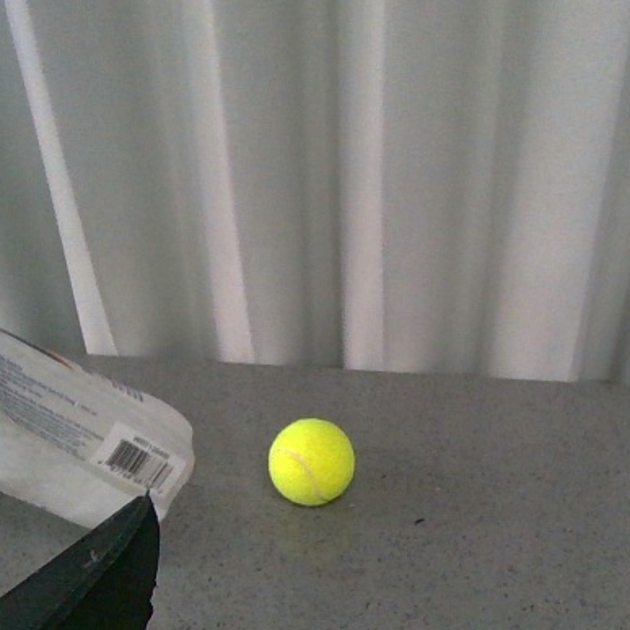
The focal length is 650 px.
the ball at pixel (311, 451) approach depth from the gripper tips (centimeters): 32.4
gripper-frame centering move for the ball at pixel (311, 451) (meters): 0.050 left; 0.230 down
